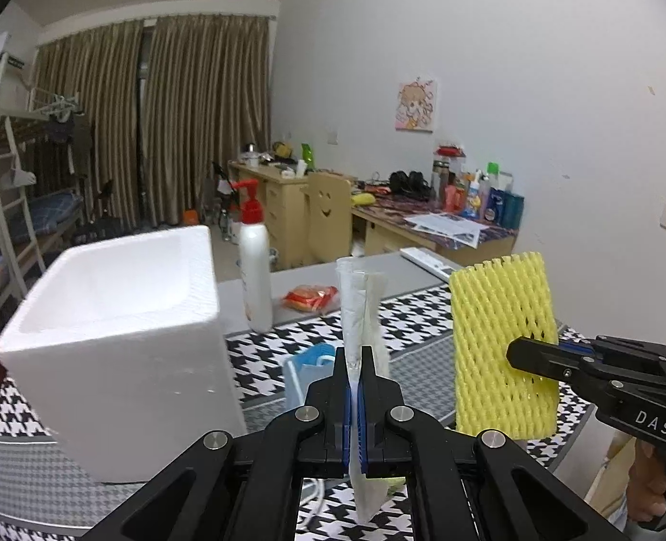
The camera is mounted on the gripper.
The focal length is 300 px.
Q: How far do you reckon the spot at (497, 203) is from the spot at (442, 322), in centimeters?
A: 91.1cm
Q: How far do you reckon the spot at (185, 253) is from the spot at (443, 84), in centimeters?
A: 151.2cm
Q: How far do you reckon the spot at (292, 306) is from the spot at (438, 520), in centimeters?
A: 41.3cm
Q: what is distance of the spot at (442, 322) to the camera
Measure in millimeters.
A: 427mm
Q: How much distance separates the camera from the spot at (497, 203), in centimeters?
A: 108.1cm
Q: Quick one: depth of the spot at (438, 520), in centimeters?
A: 3.8cm
